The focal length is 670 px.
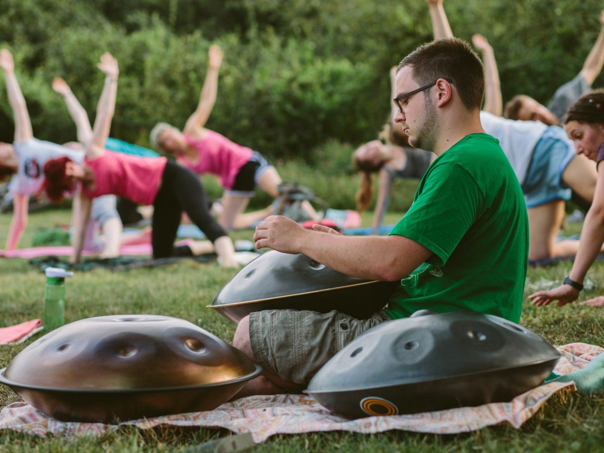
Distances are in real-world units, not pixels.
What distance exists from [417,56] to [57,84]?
732 centimetres

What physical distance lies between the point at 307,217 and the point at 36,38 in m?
23.7

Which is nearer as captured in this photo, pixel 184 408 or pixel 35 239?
pixel 184 408

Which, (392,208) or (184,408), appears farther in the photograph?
(392,208)

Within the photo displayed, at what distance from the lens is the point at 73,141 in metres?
22.5

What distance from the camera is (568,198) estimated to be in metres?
6.38

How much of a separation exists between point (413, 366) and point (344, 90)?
19.6 meters

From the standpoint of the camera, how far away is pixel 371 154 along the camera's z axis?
30.0 ft

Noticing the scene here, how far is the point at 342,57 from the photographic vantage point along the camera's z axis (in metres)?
25.1

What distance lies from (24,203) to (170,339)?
23.7 feet

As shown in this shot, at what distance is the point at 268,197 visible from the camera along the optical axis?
17.4 meters

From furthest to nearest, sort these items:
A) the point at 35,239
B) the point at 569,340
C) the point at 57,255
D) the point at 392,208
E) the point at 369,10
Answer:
the point at 369,10 → the point at 392,208 → the point at 35,239 → the point at 57,255 → the point at 569,340

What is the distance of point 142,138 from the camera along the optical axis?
21.2 metres

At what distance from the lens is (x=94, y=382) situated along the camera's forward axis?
236 centimetres

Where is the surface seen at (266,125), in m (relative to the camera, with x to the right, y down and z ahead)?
(-1.14, -3.22, 21.31)

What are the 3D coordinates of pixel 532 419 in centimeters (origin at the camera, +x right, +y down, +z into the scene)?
(81, 68, 235)

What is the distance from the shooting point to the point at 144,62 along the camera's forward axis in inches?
912

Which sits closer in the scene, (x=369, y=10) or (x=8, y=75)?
(x=8, y=75)

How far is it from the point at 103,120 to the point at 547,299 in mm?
5244

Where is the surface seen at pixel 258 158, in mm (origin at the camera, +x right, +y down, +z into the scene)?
(-654, -1024, 10044)

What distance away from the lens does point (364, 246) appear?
246 cm

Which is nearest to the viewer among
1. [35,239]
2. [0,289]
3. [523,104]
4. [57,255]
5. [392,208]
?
[0,289]

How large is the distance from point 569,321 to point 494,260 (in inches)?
74.6
